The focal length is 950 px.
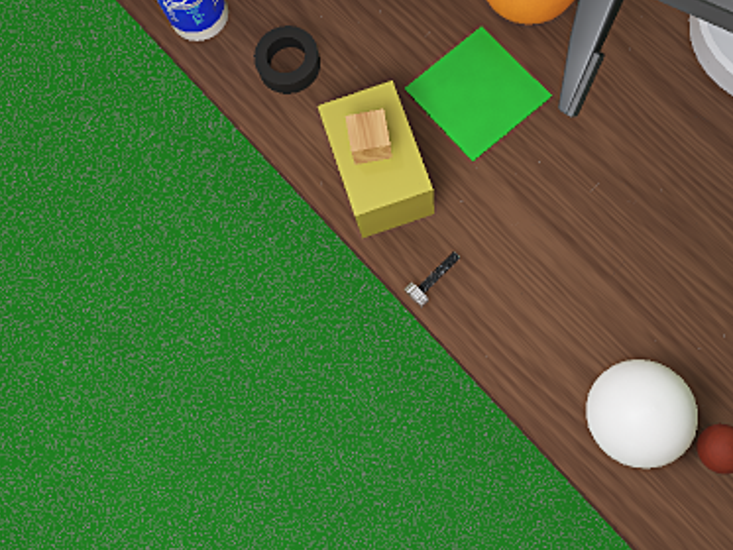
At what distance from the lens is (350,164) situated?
2.245 ft

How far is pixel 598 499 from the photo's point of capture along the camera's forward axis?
2.241ft

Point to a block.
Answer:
[384, 179]

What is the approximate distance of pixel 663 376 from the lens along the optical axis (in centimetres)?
63.6

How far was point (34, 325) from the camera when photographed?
5.322 ft

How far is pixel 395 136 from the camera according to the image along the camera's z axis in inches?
27.00

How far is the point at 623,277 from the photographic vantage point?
0.714 metres
